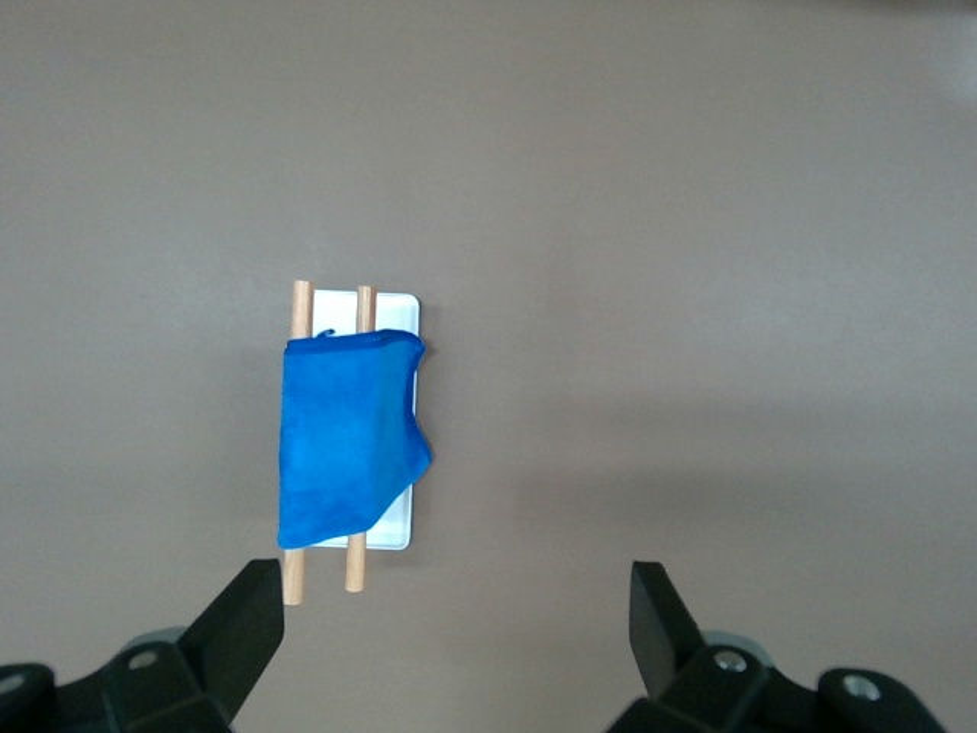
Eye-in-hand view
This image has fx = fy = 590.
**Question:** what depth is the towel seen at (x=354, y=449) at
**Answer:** ~45.1cm

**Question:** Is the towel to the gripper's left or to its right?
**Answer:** left

